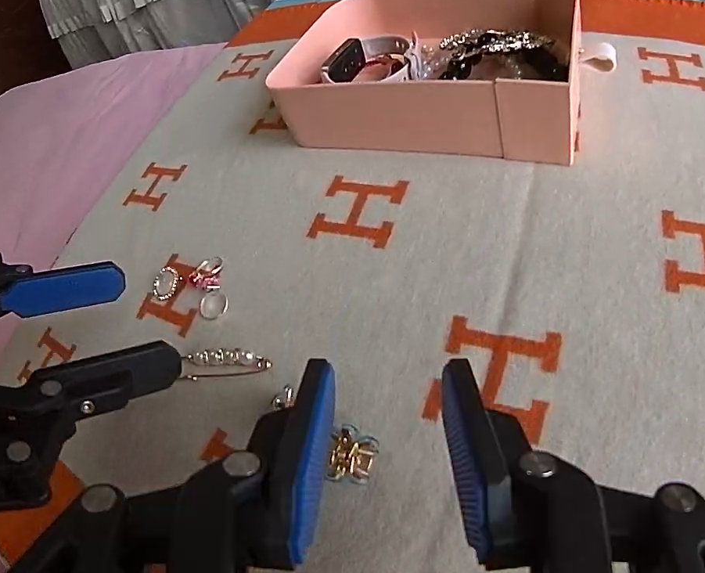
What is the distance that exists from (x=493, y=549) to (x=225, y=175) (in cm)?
28.1

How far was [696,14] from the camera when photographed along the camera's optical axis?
25.2 centimetres

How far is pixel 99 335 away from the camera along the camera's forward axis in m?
0.26

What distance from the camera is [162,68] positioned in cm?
79.7

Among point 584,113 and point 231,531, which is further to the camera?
point 584,113

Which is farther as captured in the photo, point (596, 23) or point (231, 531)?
point (596, 23)

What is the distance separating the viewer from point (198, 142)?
34.0 cm

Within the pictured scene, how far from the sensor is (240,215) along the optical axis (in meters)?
0.27

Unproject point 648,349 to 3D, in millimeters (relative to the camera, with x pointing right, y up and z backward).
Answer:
(111, -26, -156)

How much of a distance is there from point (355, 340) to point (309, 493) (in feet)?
0.40

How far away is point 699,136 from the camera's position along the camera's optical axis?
0.20m

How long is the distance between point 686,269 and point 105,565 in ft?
0.70

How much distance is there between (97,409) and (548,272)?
7.02 inches

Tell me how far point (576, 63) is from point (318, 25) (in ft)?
0.60

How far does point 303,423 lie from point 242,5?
1.47 m

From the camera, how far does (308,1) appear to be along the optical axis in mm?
445

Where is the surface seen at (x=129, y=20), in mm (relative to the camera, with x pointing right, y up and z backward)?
(-838, 943, -1415)

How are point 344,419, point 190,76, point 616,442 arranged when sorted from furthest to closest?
point 190,76 → point 344,419 → point 616,442

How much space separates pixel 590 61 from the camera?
0.711ft

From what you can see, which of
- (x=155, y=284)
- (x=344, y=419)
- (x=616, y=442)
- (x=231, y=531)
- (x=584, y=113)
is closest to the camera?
(x=231, y=531)

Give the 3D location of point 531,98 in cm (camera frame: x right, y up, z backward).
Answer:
(8.0, 8.4, -19.2)

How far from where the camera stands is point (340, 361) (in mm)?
199
